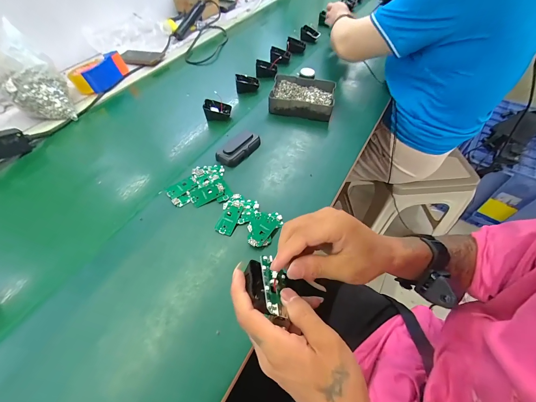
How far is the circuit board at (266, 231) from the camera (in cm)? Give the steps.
Edge pixels: (247, 226), (281, 226)
True span ≈ 6.1 cm
Span in the image = 281 - 247 = 34 px
Focal length ≈ 240 px
Depth = focal length × true span / span in the image = 240 × 6.1 / 34 = 43.1 cm
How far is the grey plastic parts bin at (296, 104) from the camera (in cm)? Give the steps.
Edge pixels: (269, 94), (334, 104)
True span ≈ 17.1 cm
Span in the image = √((334 - 269)² + (104 - 94)²) = 66 px
Depth = focal length × true span / span in the image = 240 × 17.1 / 66 = 62.2 cm
